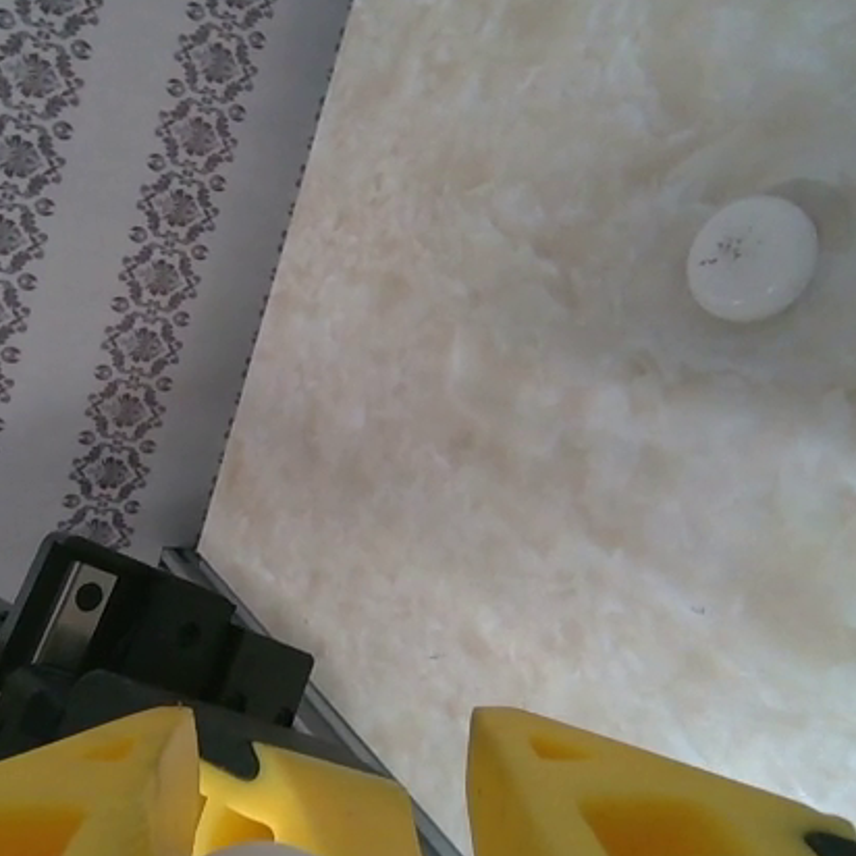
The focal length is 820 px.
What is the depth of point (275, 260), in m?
0.744
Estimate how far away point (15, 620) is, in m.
0.167
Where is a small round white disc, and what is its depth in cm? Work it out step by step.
Pixel: (755, 252)
Edges: (712, 218), (794, 300)
Apparent span = √((794 − 712)² + (300 − 218)²) = 116 px
Real span ≈ 4.6 cm
Depth = focal length × real span ÷ apparent span = 820 × 4.6 ÷ 116 = 32.5 cm
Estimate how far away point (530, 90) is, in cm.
45.7
